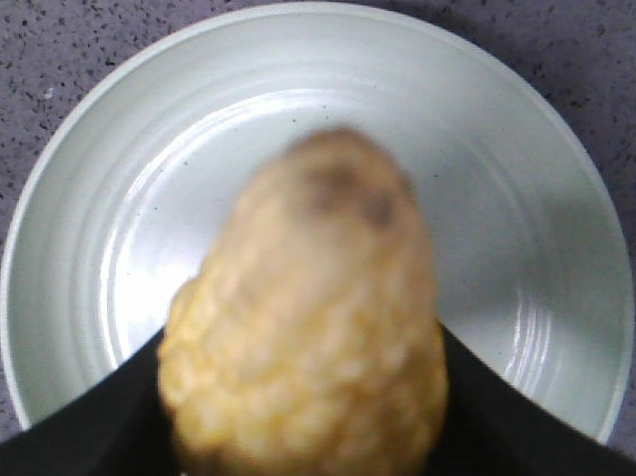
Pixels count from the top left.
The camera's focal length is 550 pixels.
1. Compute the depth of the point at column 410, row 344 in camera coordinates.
about 3.2in
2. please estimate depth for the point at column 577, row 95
about 7.5in
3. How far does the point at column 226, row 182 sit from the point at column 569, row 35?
about 5.0in
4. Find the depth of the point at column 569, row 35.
about 7.4in
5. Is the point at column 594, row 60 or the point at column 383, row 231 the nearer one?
the point at column 383, row 231
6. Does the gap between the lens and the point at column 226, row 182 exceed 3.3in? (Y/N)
Y
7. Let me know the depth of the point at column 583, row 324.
about 7.1in
